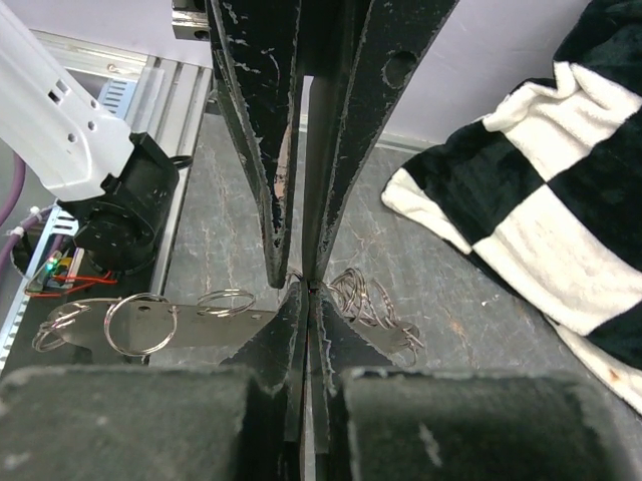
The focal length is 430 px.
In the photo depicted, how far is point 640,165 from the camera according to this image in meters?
0.422

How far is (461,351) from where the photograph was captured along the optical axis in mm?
497

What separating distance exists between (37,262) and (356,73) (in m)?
0.435

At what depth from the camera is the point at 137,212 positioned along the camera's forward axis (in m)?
0.341

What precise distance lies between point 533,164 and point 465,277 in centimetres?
15.6

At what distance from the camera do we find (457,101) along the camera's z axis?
666 millimetres

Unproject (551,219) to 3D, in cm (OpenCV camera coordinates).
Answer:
(25.5, -2.3, 48.3)

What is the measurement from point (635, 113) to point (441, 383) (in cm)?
50.5

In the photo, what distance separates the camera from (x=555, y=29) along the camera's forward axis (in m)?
0.566

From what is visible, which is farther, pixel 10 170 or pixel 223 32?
pixel 10 170

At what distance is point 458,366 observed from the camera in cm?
48.5

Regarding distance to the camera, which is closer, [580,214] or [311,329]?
[311,329]

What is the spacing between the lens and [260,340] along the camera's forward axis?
0.093m

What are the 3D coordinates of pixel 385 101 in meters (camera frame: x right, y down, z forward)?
(0.017, -0.036, 0.112)

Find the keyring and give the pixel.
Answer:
(171,325)

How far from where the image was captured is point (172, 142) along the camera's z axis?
1.774 feet

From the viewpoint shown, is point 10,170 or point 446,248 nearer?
point 10,170
